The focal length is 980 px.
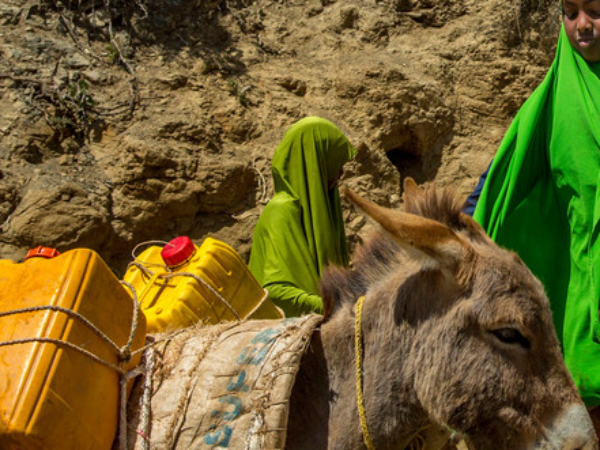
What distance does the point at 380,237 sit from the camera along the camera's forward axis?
3.26 m

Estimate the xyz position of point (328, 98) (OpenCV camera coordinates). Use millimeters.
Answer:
(246, -1063, 8304)

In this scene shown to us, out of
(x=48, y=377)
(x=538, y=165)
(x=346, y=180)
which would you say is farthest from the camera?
(x=346, y=180)

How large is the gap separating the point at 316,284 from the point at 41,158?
350 centimetres

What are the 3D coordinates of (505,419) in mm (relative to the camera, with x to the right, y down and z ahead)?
(598, 568, 2844)

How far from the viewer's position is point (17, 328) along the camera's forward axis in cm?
296

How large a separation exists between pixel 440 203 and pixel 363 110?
522cm

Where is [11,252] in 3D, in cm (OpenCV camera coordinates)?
(-194, 18, 723)

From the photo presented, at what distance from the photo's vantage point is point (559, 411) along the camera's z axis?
9.23ft

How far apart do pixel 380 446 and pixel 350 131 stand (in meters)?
5.33

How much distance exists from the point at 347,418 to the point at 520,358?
0.55m

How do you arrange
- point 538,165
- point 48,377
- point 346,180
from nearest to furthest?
point 48,377
point 538,165
point 346,180

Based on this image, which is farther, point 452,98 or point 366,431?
point 452,98

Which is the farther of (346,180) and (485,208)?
(346,180)

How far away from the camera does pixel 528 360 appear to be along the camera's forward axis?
2.87 metres

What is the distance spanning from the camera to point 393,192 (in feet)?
26.4

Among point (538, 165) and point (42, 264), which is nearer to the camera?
point (42, 264)

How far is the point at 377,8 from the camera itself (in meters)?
9.27

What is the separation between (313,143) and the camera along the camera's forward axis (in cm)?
496

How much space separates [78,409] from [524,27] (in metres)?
7.18

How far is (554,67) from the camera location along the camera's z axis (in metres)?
3.81

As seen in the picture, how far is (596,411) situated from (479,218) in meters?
0.86

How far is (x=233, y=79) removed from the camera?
8393mm
